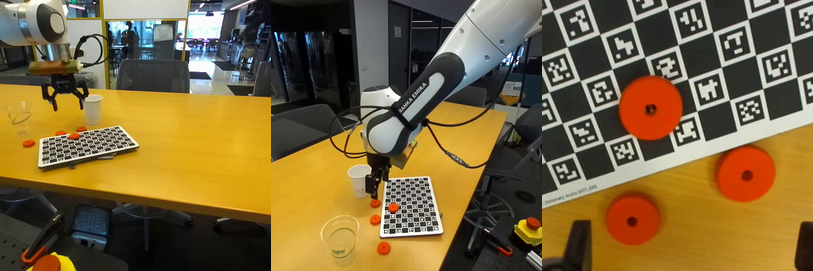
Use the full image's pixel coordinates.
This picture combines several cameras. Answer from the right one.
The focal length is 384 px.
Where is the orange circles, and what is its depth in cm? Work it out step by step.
Position in the image: (633, 231)
Edges: (605, 218), (660, 218)
Size in pixels = 660 - 605 = 55 px
Actual size: about 3.7 cm
Distance = focal length * actual size / size in pixels = 384 * 3.7 / 55 = 25.8 cm
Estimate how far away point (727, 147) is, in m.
0.24
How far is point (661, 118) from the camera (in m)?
0.22
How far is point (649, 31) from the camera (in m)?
0.22
